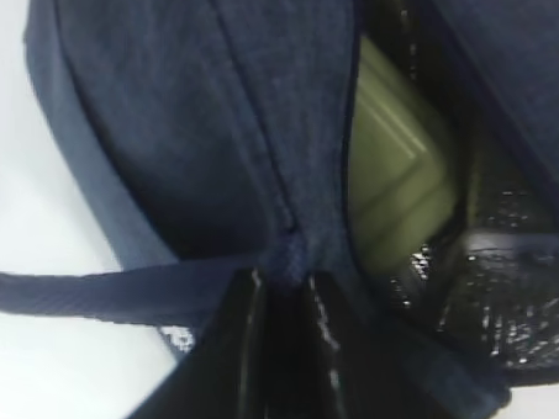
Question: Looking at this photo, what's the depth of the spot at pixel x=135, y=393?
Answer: Somewhere near 24.7 cm.

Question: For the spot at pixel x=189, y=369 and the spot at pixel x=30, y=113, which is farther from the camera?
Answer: the spot at pixel x=30, y=113

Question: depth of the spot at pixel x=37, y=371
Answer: 24.1 cm.

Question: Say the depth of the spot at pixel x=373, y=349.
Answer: Approximately 9.1 cm.

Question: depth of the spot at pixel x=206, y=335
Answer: I'd estimate 9.4 cm.

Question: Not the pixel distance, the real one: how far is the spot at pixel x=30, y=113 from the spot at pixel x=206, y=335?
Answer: ~20.9 cm

